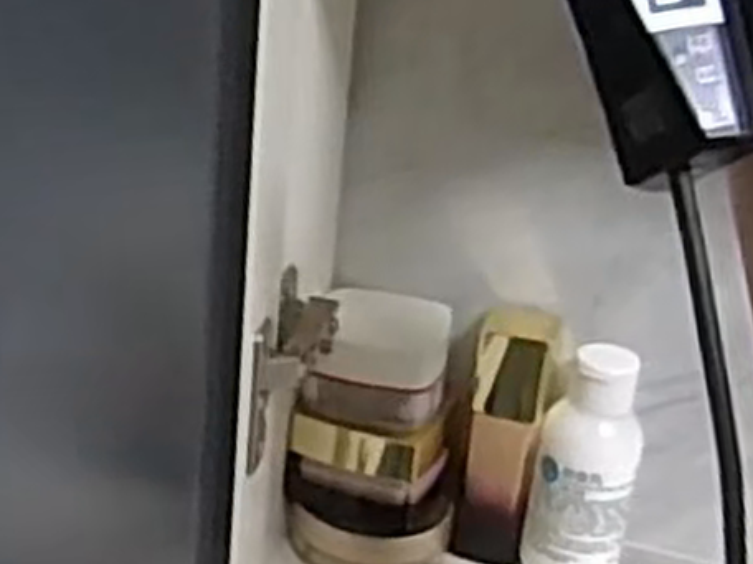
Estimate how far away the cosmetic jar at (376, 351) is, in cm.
57.9
